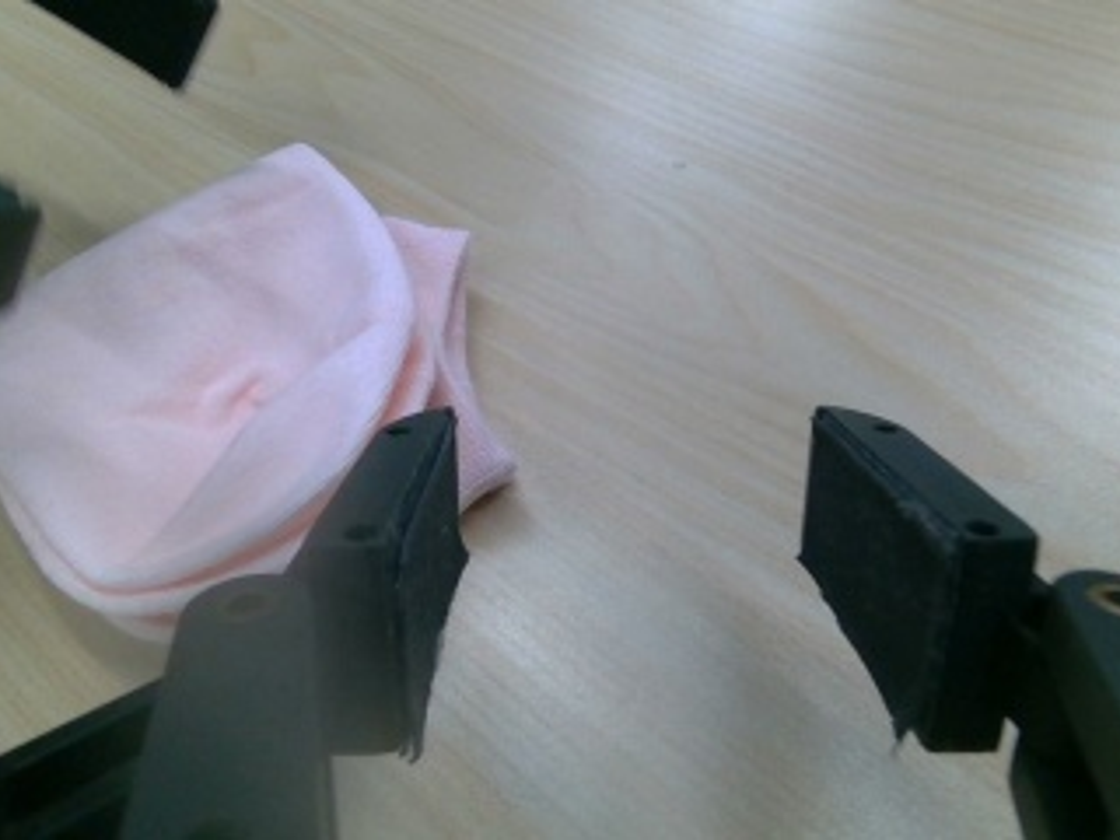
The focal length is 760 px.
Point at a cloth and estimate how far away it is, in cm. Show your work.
Position in the image: (211, 421)
Opposite edges: (2, 496), (461, 287)
Span in pixels = sqrt((461 - 2)^2 + (496 - 287)^2) = 504 px
True span: about 8.9 cm
Depth = focal length * true span / span in pixels = 760 * 8.9 / 504 = 13.4 cm
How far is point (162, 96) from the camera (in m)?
0.23
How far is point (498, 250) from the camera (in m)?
0.19
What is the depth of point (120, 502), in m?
0.12
